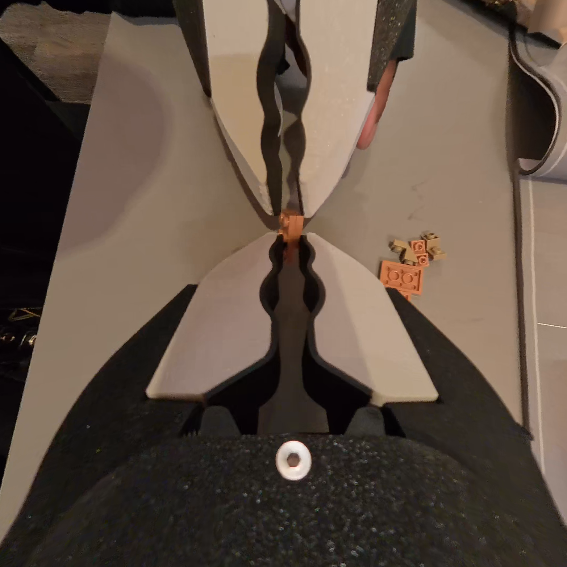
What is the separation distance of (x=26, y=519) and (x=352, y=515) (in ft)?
0.166

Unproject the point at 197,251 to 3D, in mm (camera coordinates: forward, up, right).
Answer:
(183, 22, -53)

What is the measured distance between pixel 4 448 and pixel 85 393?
170 millimetres

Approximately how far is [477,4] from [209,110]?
22.2 centimetres

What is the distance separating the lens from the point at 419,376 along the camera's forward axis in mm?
69

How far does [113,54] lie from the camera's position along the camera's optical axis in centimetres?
21.4

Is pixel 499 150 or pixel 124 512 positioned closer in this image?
pixel 124 512

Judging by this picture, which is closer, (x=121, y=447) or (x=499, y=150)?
(x=121, y=447)

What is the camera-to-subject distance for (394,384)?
0.222 feet

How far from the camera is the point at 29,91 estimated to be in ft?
0.673

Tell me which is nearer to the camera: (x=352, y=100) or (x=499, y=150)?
(x=352, y=100)

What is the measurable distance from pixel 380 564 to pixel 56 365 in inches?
7.67

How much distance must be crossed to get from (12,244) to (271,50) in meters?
0.185

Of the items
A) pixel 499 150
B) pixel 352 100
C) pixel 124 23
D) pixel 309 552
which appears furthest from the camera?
pixel 124 23

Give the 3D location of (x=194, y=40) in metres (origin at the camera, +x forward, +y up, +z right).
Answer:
(0.108, 0.096, -0.035)

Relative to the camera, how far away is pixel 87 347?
17.6 cm

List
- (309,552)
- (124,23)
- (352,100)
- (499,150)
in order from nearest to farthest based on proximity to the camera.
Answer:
1. (309,552)
2. (352,100)
3. (499,150)
4. (124,23)

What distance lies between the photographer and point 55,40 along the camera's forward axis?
1267 mm

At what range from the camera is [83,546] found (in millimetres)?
45

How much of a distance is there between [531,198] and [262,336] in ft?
0.633

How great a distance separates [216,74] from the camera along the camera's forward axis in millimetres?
110

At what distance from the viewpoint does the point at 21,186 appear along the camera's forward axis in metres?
0.185

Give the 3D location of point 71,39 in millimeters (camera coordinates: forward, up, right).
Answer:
(1261, 1111, -952)
